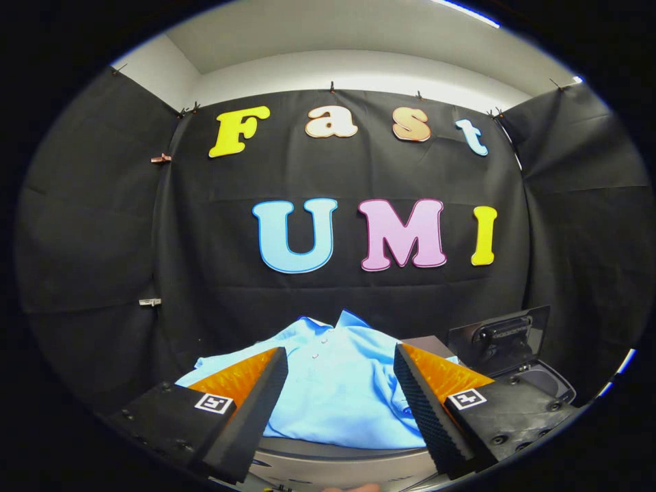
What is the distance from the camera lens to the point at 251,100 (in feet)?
2.721

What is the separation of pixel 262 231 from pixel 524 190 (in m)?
1.341

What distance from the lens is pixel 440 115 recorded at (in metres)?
0.886

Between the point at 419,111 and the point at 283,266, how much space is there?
1.088m

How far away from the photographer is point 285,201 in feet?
2.684

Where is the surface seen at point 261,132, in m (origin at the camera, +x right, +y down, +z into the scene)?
(-0.294, -0.564, 0.826)

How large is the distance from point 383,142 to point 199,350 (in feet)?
4.281

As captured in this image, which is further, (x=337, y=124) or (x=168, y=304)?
(x=337, y=124)

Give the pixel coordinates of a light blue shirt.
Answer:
[335, 383]

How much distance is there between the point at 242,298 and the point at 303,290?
239 mm

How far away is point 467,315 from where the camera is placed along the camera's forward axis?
2.708 feet

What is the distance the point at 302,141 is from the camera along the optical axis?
32.98 inches

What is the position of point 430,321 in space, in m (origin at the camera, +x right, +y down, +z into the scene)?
(0.430, 0.364, 0.827)

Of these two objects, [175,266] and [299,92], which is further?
[299,92]

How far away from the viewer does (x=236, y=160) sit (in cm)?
81.2

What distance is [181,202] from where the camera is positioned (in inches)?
30.95

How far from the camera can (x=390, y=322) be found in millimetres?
826
